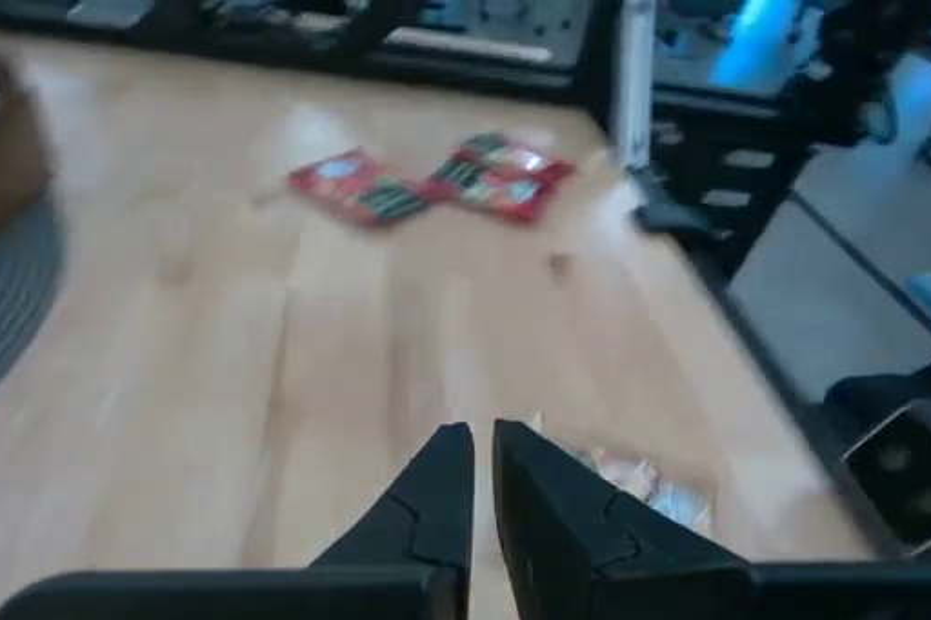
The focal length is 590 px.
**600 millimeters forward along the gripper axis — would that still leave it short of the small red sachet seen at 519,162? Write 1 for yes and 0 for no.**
0

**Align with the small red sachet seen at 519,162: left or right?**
right

